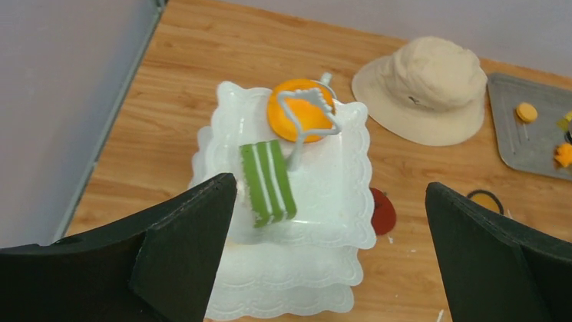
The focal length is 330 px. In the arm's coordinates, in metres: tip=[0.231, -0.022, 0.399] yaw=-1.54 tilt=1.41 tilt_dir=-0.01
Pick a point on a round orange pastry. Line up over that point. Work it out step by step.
Round orange pastry: pixel (312, 119)
Going straight down, the gripper lands at: (284, 274)
Offset right in the picture ≈ 0.004 m
Offset up in the picture ≈ 0.108 m
Picture right, in the arm's axes = (cos(yaw), sin(yaw)) = (cos(-1.54), sin(-1.54)) = (0.031, -1.000)
Picture up, in the arm's axes = (-sin(yaw), cos(yaw)) = (1.000, 0.031)
Move = offset right × picture right + offset up × picture up = 0.004 × (0.031, -1.000) + 0.108 × (1.000, 0.031) = (0.108, -0.001) m
New position = tip + move = (0.231, -0.022) + (0.108, -0.001) = (0.339, -0.023) m
Distance to move = √(0.108² + (-0.001)²) = 0.108 m
Lined up already (within 0.02 m)? 0.108 ≥ 0.02, so no
